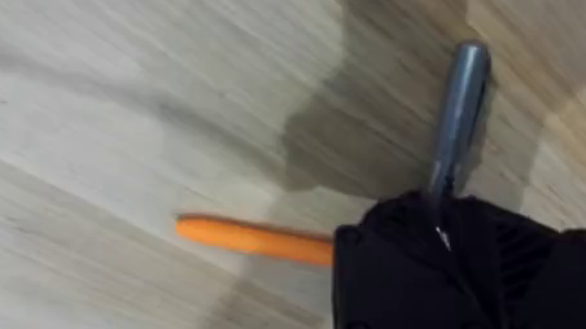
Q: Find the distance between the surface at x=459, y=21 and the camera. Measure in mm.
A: I'd say 161 mm.
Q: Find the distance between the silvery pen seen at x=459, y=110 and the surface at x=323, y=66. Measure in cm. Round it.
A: About 6 cm.
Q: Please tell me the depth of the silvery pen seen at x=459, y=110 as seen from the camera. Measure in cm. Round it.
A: Roughly 19 cm from the viewpoint.
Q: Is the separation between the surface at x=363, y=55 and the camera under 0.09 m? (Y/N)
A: N
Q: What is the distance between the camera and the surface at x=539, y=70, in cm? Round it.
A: I'd estimate 17 cm.
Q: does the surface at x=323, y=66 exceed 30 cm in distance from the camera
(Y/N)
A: N
